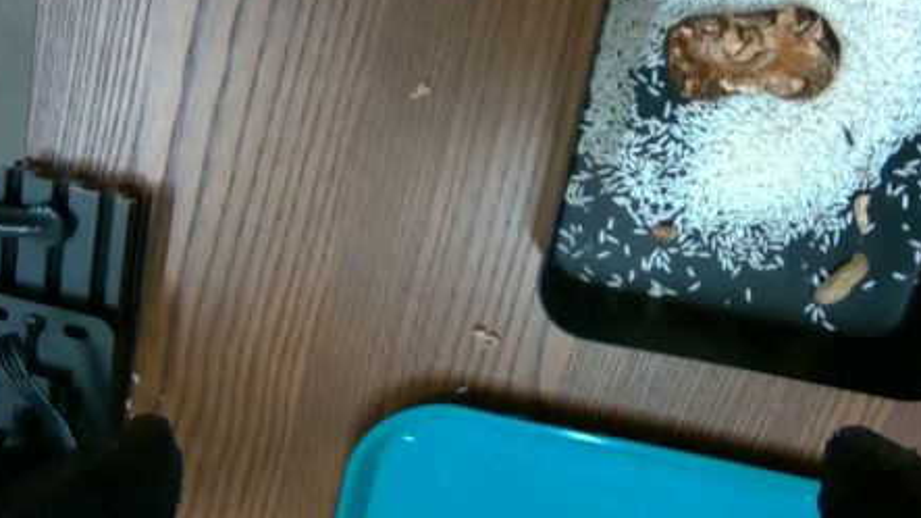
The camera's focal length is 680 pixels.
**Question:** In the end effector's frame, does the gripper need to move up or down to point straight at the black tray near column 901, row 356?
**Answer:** down

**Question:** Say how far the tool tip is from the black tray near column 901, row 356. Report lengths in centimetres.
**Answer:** roughly 28.1 centimeters

